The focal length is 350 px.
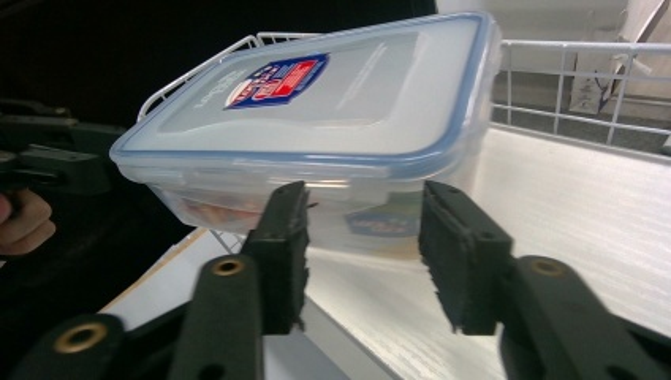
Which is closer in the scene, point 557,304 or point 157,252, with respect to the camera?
point 557,304

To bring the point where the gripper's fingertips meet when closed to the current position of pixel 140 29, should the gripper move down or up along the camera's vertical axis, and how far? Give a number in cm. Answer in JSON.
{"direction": "up", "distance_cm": 48.4}

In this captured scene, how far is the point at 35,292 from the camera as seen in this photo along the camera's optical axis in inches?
41.67

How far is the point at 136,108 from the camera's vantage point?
1105 mm

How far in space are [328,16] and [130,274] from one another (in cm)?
122.7

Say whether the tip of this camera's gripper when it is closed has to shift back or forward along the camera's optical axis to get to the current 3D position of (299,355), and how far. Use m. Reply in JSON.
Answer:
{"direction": "forward", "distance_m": 0.243}

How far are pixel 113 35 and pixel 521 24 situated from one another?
4.956ft

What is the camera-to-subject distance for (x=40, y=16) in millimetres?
880

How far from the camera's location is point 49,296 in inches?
42.90

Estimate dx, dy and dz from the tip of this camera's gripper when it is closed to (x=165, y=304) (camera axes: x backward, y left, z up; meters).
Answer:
(-0.355, 0.240, -0.151)

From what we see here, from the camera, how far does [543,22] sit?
136.9 cm

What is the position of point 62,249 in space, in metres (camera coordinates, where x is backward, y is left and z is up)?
(-1.071, 0.855, -0.188)

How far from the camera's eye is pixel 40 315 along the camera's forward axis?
3.576ft

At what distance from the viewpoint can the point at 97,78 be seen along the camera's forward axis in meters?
1.01

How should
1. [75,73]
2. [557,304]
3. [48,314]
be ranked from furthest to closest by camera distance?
[48,314] → [75,73] → [557,304]

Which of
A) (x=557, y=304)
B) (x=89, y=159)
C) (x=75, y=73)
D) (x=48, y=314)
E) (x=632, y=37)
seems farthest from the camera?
(x=632, y=37)

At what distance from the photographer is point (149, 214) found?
1216mm

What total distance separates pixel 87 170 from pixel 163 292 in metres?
0.34

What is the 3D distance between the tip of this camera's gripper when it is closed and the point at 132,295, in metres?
0.52

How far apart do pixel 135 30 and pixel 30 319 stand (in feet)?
3.12

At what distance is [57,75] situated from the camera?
951 millimetres

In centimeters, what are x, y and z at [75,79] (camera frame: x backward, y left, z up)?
(-98.0, 74.6, 31.5)

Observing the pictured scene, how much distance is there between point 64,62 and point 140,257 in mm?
673

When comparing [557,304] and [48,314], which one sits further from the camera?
[48,314]

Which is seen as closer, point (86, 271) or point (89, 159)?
point (89, 159)

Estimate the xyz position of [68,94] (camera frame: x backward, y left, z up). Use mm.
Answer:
(-984, 767, 275)

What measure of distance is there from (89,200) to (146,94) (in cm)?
38.0
